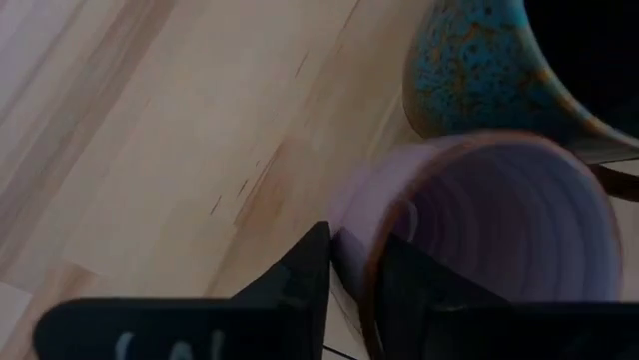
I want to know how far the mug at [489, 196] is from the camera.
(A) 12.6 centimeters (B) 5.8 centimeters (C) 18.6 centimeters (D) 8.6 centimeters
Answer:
A
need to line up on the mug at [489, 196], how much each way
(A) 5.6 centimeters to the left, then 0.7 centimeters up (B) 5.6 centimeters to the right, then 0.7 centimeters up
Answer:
B
